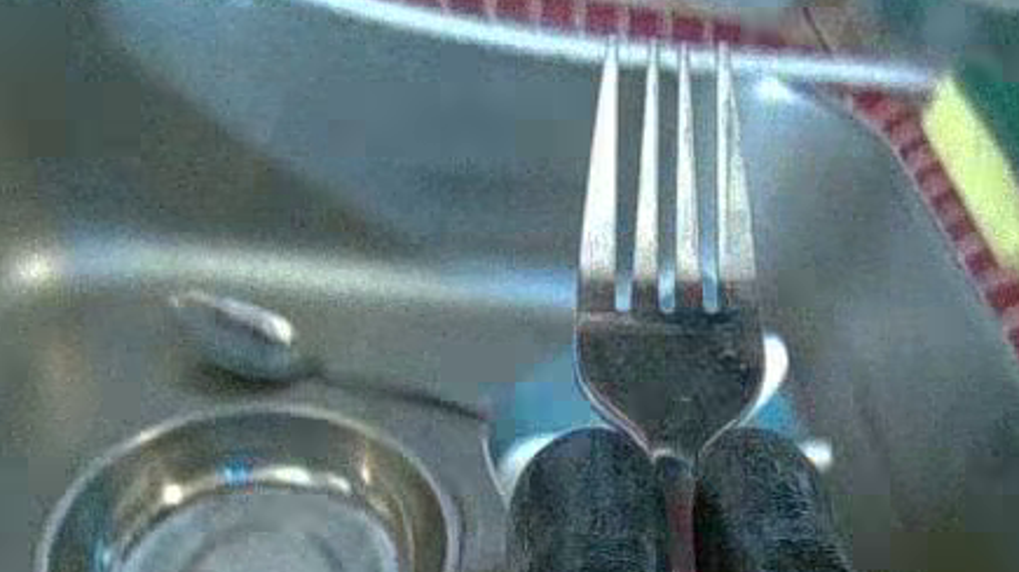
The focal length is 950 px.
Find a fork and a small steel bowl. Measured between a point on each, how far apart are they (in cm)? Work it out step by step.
Fork: pixel (666, 359), depth ≈ 12.5 cm
Small steel bowl: pixel (254, 549), depth ≈ 38.0 cm
Difference in the image plane ≈ 16.0 cm
Depth difference = 38.0 − 12.5 = 25.5 cm
Distance = √(difference in the image plane² + depth difference²) = √(16.0² + 25.5²) = 30.1 cm
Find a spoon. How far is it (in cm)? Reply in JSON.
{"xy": [244, 338], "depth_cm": 44.0}
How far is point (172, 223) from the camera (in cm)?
43.7
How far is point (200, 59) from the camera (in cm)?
39.6
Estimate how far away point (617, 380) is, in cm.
12.4
